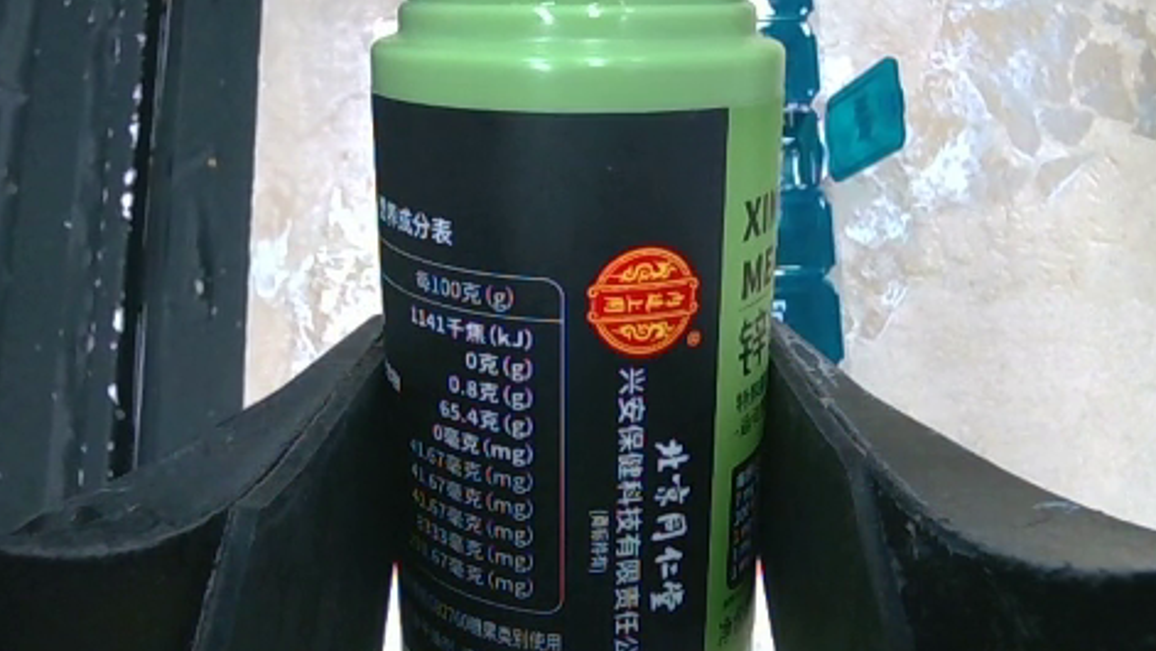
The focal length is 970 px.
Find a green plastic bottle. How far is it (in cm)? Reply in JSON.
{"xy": [578, 82], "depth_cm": 9.4}
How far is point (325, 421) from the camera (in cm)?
9.9
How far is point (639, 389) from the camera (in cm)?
10.3
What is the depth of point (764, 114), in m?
0.11
